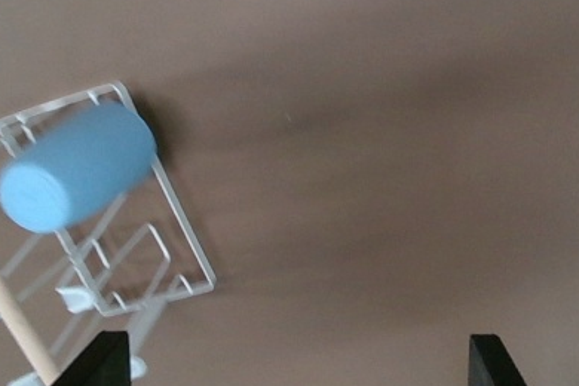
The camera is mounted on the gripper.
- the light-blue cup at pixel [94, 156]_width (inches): 2.9
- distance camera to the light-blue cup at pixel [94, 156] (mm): 443
